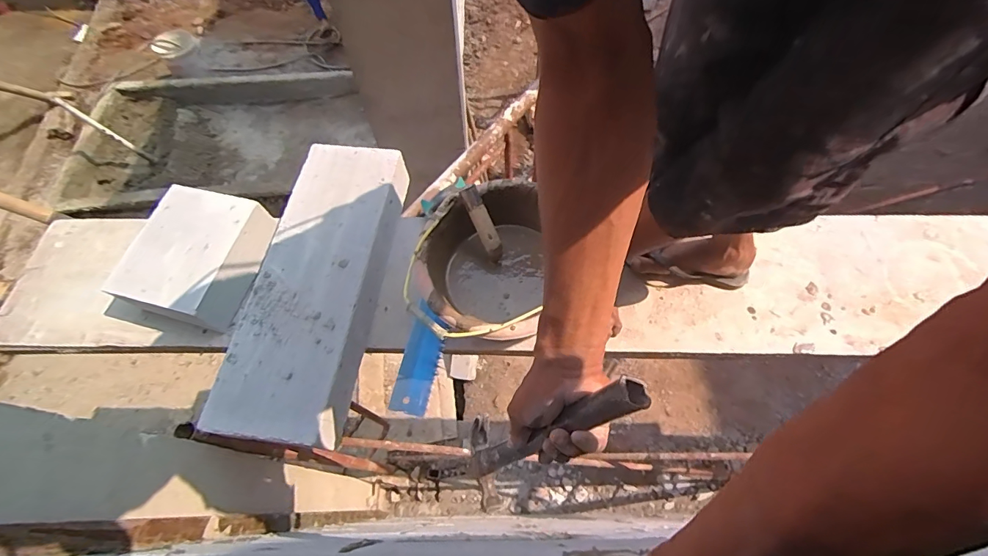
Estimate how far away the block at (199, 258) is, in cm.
85.0
